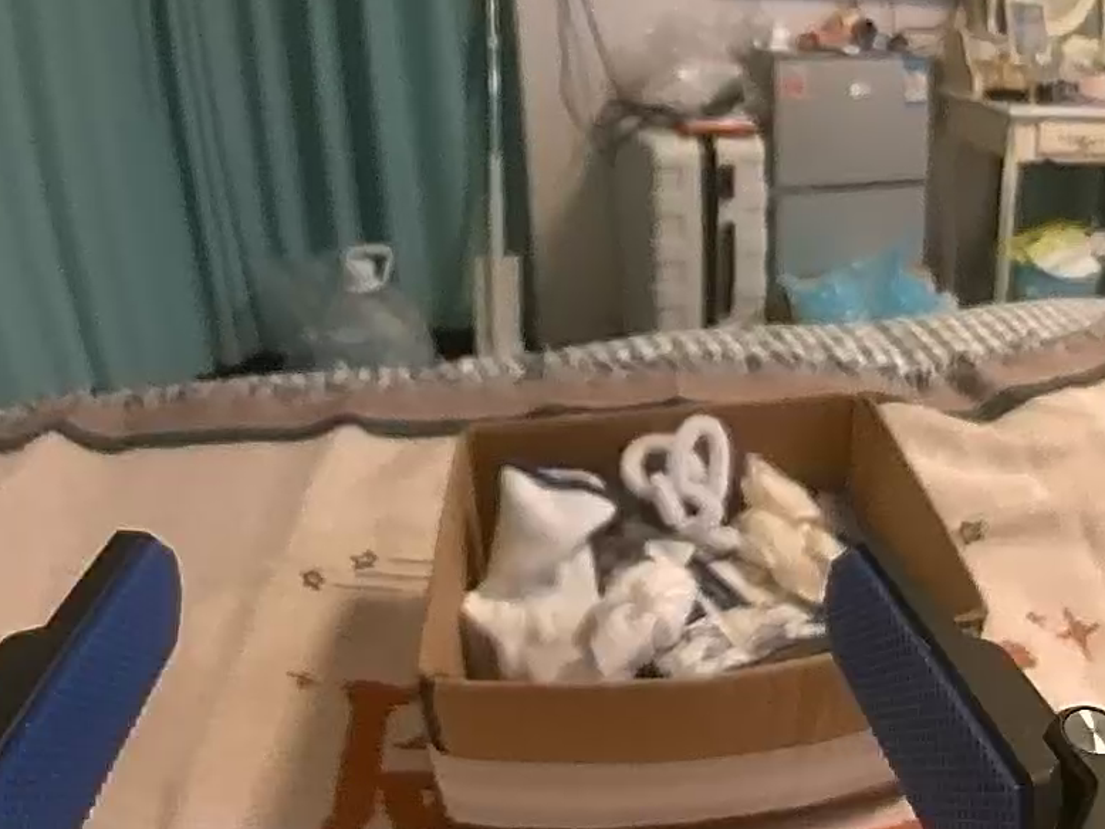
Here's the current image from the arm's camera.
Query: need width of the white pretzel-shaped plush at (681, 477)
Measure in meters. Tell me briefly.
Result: Width-wise, the white pretzel-shaped plush at (681, 477) comes in at 0.054m.
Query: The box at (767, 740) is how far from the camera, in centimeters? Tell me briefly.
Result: Along the camera's viewing axis, the box at (767, 740) is 28.3cm out.
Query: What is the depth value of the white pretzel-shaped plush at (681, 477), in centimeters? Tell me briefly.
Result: Looking through the camera, the white pretzel-shaped plush at (681, 477) is about 40.5cm away.
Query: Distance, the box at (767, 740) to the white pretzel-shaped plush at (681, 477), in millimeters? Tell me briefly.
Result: The Euclidean distance from the box at (767, 740) to the white pretzel-shaped plush at (681, 477) measures 145mm.
